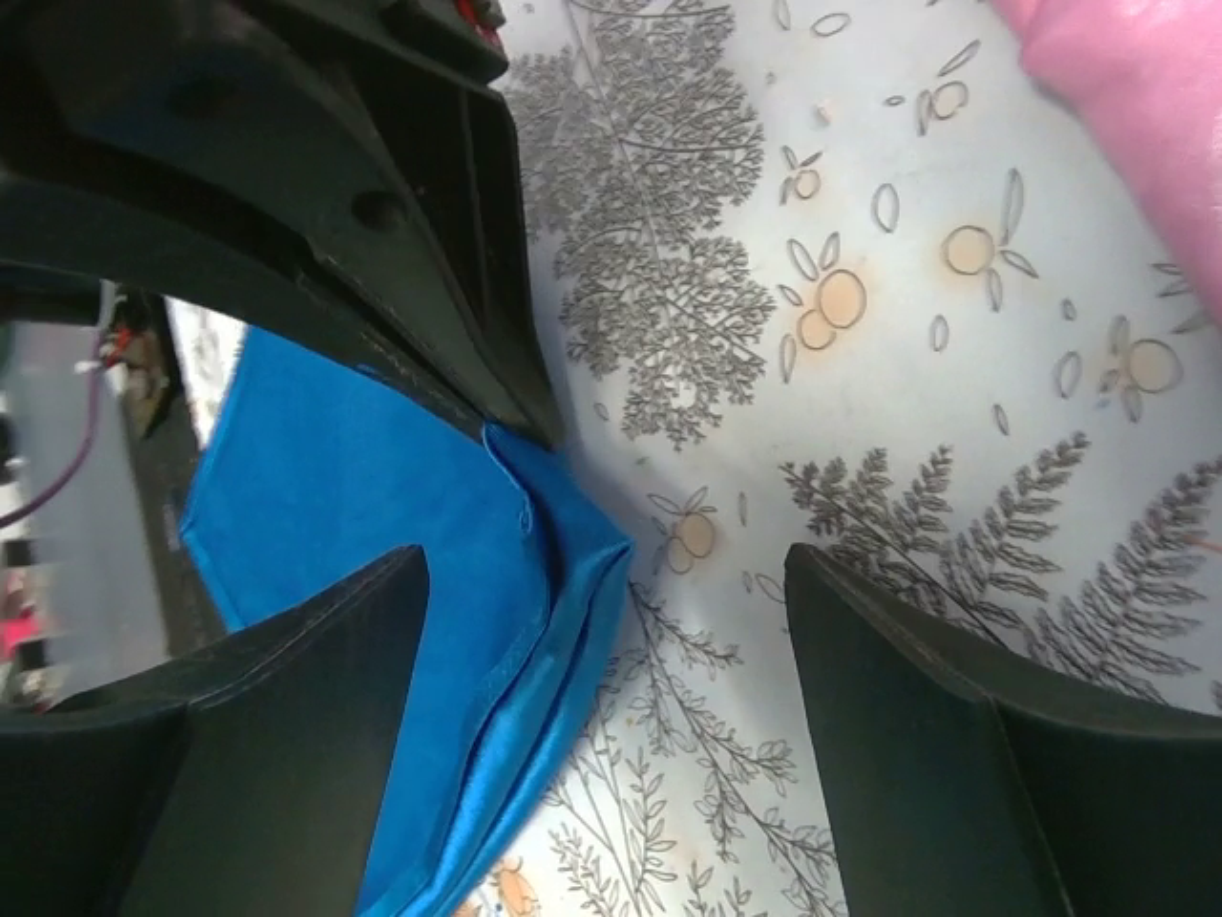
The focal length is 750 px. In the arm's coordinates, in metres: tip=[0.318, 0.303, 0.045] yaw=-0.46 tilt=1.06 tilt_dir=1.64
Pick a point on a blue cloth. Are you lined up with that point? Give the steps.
Blue cloth: pixel (329, 472)
Going straight down, the gripper lands at: (604, 563)
Gap right in the picture ≈ -0.168 m
Gap up in the picture ≈ 0.014 m
Picture right, in the arm's axes = (cos(yaw), sin(yaw)) = (cos(-0.46), sin(-0.46)) = (0.896, -0.444)
Picture up, in the arm's axes = (-sin(yaw), cos(yaw)) = (0.444, 0.896)
Move = gap right × picture right + gap up × picture up = -0.168 × (0.896, -0.444) + 0.014 × (0.444, 0.896) = (-0.144, 0.087) m
Target = tip + move = (0.318, 0.303) + (-0.144, 0.087) = (0.174, 0.390) m
Distance to move = √((-0.144)² + 0.087²) = 0.168 m
Lined up (within 0.02 m)? 0.168 ≥ 0.02, so no
